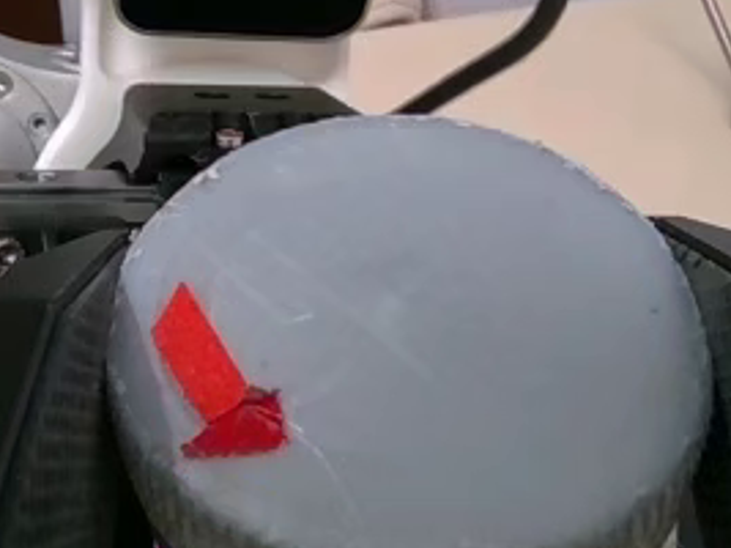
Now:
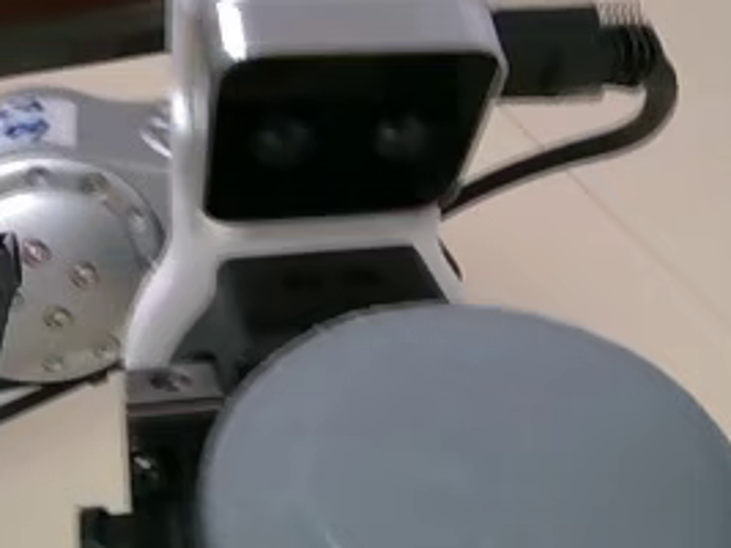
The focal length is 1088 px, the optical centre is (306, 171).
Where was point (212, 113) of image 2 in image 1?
moved
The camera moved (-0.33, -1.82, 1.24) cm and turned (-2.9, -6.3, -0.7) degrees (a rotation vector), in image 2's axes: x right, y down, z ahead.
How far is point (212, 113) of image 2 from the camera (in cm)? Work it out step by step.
Same point in image 1: it moved, so can't triangulate
Depth ≈ 14.3 cm
